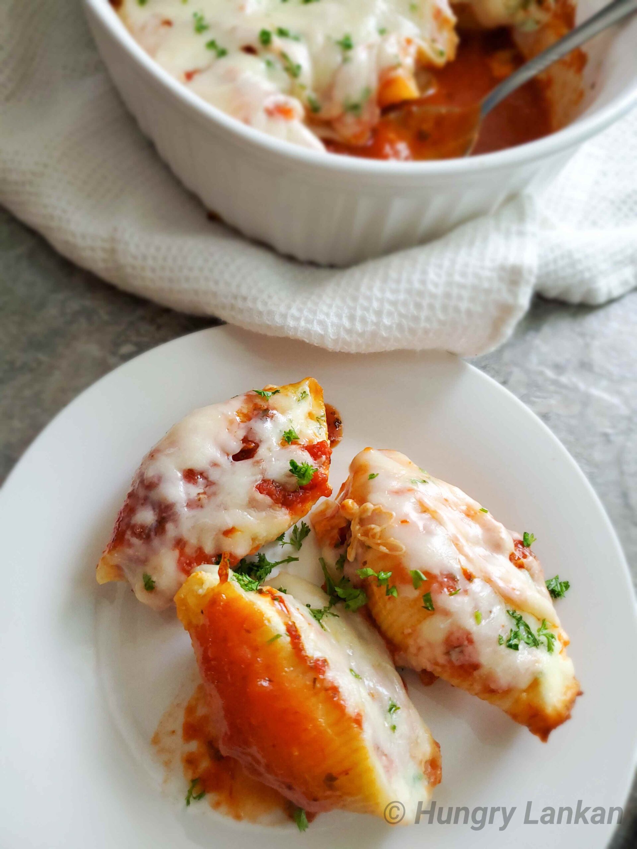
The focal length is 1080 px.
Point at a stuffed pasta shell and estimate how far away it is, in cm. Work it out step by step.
Location: (449, 588)
Edge pixels: (347, 479), (569, 713)
Span in the image = √((569 − 347)² + (713 − 479)²) = 323 px
Real span ≈ 7.4 cm
Depth = focal length × real span ÷ span in the image = 1080 × 7.4 ÷ 323 = 24.7 cm
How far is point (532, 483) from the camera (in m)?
0.272
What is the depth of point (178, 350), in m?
0.276
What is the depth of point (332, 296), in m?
0.277
